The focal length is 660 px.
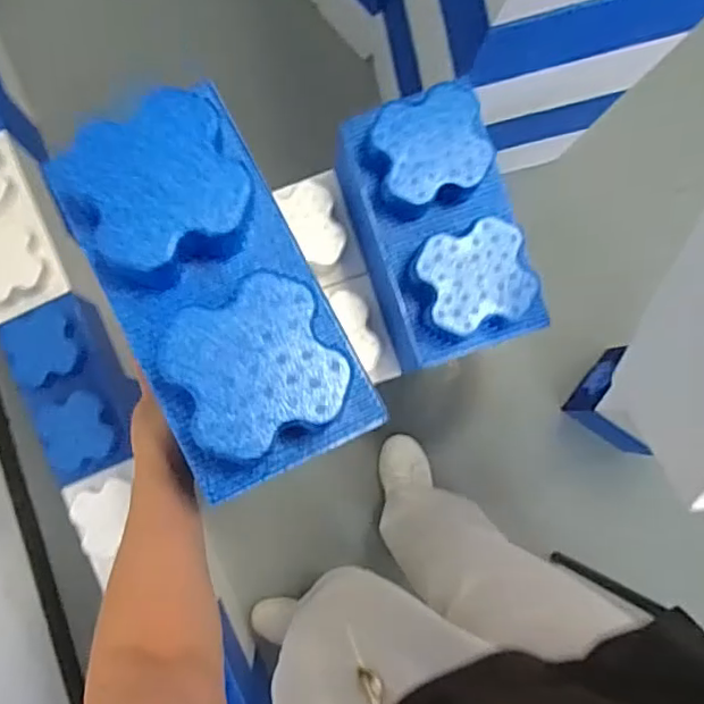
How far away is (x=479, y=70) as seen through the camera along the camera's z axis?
92.1 cm

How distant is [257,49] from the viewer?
6.668 ft

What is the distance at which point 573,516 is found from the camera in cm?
145.4

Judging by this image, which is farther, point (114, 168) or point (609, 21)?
point (609, 21)

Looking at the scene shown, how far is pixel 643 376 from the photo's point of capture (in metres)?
0.68

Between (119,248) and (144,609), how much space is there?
0.25 meters

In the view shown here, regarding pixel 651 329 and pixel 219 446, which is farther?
pixel 651 329

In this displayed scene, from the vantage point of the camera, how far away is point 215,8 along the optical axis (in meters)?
2.02

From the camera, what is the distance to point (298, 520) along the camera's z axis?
140.3cm

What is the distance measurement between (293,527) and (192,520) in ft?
3.05

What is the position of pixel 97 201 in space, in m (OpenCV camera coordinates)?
(-0.184, -0.106, 0.455)

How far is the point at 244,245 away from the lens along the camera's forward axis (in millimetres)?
512

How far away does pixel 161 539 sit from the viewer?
1.578ft

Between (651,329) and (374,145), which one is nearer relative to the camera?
(651,329)

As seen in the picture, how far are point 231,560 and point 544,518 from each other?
0.67 m

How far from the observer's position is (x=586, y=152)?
1396 mm

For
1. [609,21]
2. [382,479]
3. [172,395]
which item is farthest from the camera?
[382,479]

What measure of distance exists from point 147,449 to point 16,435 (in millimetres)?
968

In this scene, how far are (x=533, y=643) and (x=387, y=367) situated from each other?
421 millimetres

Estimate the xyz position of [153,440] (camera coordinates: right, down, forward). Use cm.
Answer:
(-18.4, 8.2, 57.6)

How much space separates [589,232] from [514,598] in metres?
0.98

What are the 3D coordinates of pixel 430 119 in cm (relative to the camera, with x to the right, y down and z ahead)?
(7.3, -24.2, 76.4)

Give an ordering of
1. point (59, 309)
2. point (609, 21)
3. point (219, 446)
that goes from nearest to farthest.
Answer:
point (219, 446), point (609, 21), point (59, 309)
